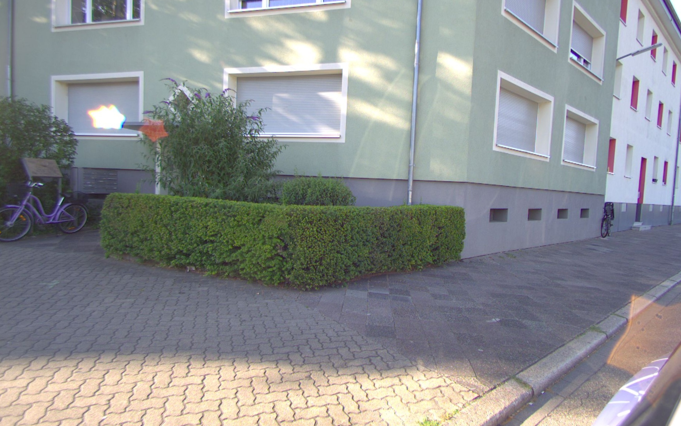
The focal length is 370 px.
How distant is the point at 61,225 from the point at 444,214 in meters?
7.88

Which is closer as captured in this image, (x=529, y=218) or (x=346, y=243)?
(x=346, y=243)

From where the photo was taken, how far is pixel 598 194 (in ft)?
43.0

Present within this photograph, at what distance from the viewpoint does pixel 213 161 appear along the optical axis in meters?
6.11

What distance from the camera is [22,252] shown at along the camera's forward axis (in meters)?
6.03

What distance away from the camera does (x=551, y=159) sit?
10.1 meters

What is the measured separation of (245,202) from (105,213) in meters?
2.47

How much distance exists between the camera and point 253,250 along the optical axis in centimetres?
495

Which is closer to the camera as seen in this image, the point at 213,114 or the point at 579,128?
the point at 213,114

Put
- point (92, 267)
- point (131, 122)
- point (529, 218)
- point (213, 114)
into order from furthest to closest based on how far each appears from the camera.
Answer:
point (529, 218), point (131, 122), point (213, 114), point (92, 267)

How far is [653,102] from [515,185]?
52.2 feet

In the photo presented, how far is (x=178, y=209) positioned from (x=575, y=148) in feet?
41.0

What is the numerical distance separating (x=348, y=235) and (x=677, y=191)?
29.0m

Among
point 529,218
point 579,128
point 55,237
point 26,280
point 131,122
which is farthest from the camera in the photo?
point 579,128

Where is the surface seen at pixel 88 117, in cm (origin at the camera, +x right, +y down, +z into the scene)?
(-729, -266, 1052)

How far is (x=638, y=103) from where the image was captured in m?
16.9

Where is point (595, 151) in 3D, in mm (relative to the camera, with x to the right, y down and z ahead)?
(8887, -2072, 12732)

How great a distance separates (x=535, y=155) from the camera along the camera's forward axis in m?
9.55

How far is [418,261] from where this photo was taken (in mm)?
6455

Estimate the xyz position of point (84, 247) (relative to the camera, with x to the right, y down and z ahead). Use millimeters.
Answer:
(-4665, 597, 6658)

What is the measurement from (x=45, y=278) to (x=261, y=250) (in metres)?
2.80

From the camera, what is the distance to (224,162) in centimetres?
626

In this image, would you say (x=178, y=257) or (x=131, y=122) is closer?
(x=178, y=257)
